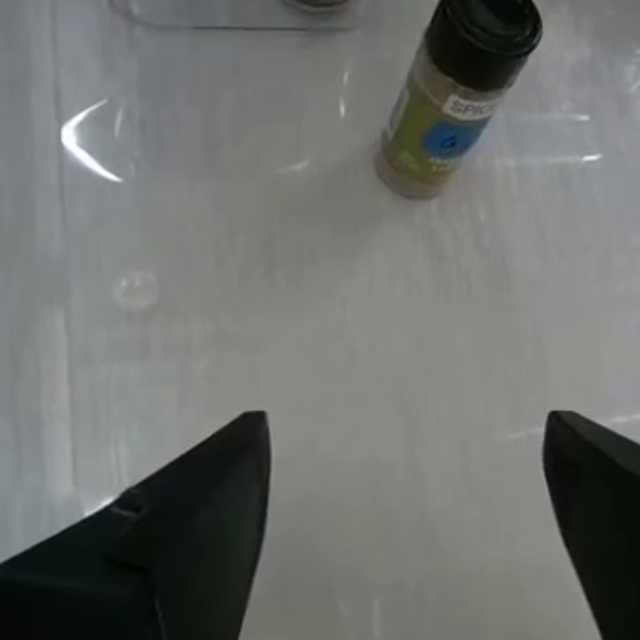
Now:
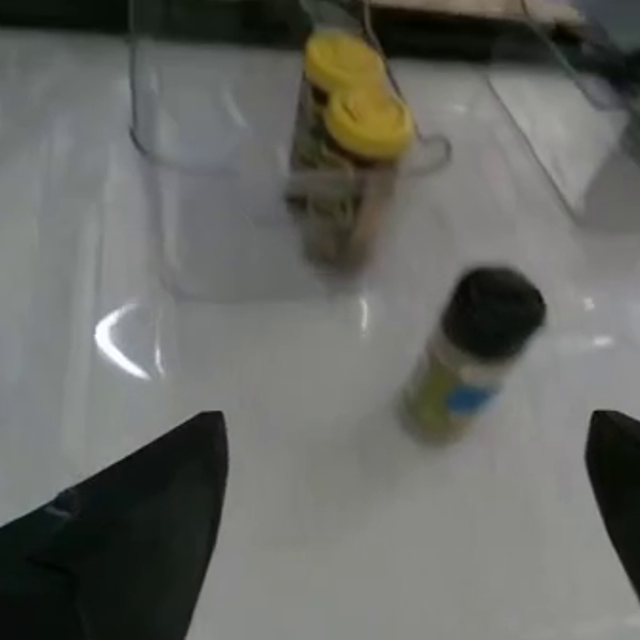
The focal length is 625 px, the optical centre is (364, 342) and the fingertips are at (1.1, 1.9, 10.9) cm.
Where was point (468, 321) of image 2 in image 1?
[453, 33]
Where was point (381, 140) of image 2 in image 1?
out of view
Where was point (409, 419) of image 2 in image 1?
[385, 165]
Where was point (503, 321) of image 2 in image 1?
[492, 41]
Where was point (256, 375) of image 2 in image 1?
[224, 117]
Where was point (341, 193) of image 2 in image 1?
out of view
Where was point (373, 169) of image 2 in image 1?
out of view
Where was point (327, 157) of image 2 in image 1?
out of view
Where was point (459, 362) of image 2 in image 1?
[442, 91]
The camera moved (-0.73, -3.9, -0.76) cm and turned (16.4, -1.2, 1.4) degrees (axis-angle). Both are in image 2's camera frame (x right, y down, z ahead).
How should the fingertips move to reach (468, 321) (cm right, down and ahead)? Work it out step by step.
Match in image 1: (453, 33)
Lens distortion: small
Without the rotation = (453, 33) rotated by (-16.4, 1.2, -1.4) degrees = (453, 230)
Disparity in y = 230 - 321 = -91 px
Pixels from centre = 230 - 342 = -112 px
Depth = (focal length · move down - pixels from centre · move ahead) / disparity = (625 · (-3.9) - (-112) · (-0.76)) / (-91) = (-2437.5 - 85.12) / (-91) = -2522.62 / (-91) = 27.7 cm
Right of the camera = (x - centre x) · depth / focal length = (468 - 364) · 27.7 / 625 = 4.6 cm
Down from the camera = (y - centre y) · depth / focal length = (321 - 342) · 27.7 / 625 = -0.9 cm
From the fingertips = (right, down, depth) - fingertips = (4.6, -0.9, 27.7) - (1.1, 1.9, 10.9) = (3.5, -2.8, 16.8) cm
Would closing now pinch that exact spot? no
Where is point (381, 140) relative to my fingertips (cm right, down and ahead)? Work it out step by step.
Match in image 1: out of view, so can't triangulate
Depth by eye ≈ 32.9 cm
Right of the camera = (x - centre x) · depth / focal length = (381 - 364) · 32.9 / 625 = 0.9 cm
Down from the camera = (y - centre y) · depth / focal length = (140 - 342) · 32.9 / 625 = -10.6 cm
From the fingertips = (right, down, depth) - fingertips = (0.9, -10.6, 32.9) - (1.1, 1.9, 10.9) = (-0.2, -12.5, 22.0) cm
Would closing now pinch that exact spot? no
